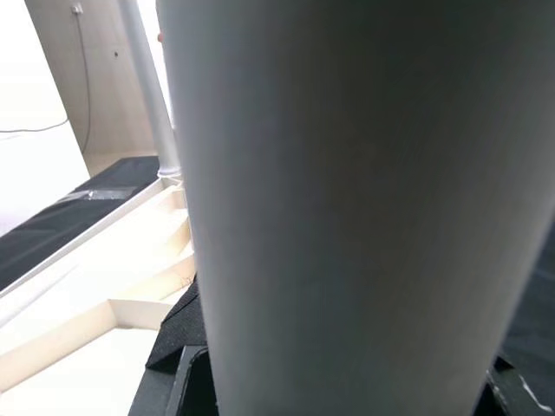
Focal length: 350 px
What margin of depth does point (46, 278) have over point (258, 398)? Answer in cm.
30.2
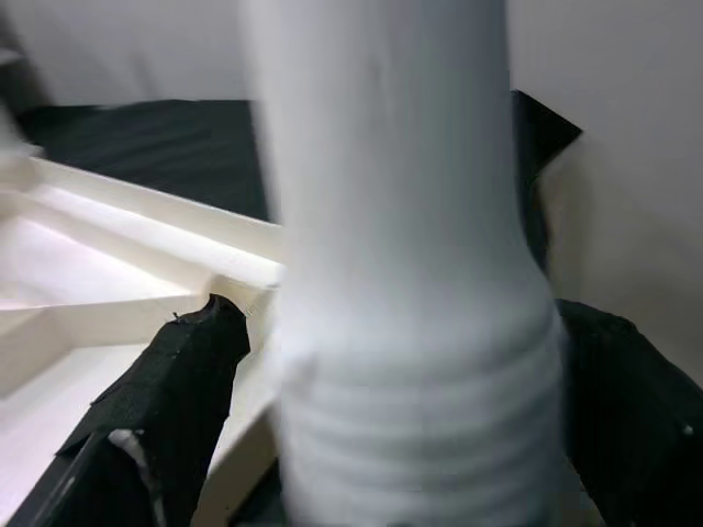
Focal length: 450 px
What margin of depth does point (55, 236) have over point (673, 425)? Answer in cm.
31.9
